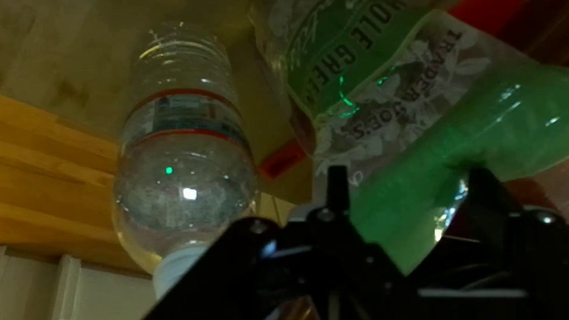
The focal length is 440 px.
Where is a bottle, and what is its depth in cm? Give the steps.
Location: (186, 177)
Endpoints: (120, 152), (255, 172)
Size in pixels = √((255 - 120)² + (172 - 152)²) = 136 px
Real size ≈ 5.8 cm
Depth = focal length · real size / size in pixels = 440 · 5.8 / 136 = 18.8 cm
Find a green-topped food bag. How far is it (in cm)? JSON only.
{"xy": [415, 99], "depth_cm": 16.6}
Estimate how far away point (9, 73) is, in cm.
28.1
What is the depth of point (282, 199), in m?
0.425
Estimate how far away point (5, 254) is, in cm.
141.3
